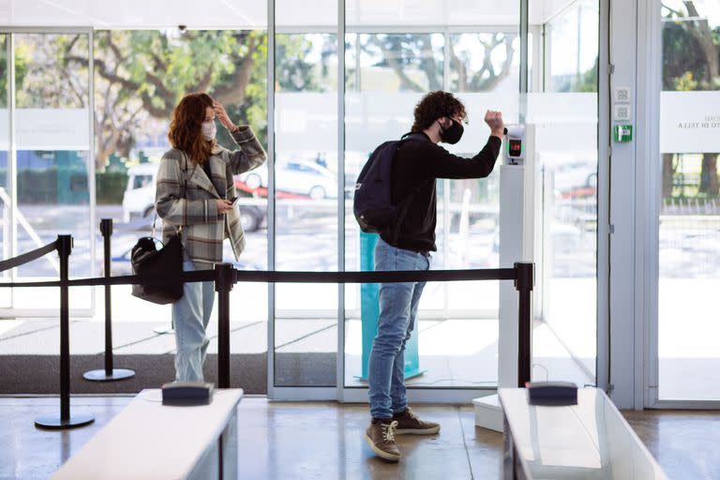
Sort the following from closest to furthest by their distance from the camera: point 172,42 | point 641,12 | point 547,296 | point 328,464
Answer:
1. point 328,464
2. point 641,12
3. point 547,296
4. point 172,42

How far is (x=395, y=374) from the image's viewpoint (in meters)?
4.99

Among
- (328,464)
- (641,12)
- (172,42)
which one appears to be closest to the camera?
(328,464)

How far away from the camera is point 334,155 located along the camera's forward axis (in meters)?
5.73

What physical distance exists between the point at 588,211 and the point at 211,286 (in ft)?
7.28

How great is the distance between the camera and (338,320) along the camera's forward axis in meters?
5.80

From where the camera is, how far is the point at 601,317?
5664 mm

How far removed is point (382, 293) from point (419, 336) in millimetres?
1202

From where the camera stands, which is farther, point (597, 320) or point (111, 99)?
point (111, 99)

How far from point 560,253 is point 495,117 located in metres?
1.93

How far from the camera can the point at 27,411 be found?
5.67 meters

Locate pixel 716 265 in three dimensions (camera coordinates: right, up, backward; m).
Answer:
(1.95, -0.14, -5.64)

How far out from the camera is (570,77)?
19.2 feet

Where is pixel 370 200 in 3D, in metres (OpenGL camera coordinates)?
(0.05, 0.18, -4.64)

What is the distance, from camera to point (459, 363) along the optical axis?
5809mm

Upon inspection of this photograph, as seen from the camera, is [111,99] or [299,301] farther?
[111,99]

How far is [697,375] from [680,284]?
51 cm

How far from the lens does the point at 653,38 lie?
18.1 feet

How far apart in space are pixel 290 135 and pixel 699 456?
2693mm

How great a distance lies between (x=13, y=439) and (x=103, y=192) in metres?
18.8

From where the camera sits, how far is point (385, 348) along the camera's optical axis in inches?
187

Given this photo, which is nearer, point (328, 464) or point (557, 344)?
point (328, 464)

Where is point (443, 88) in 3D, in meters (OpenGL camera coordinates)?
(0.47, 0.84, -5.73)
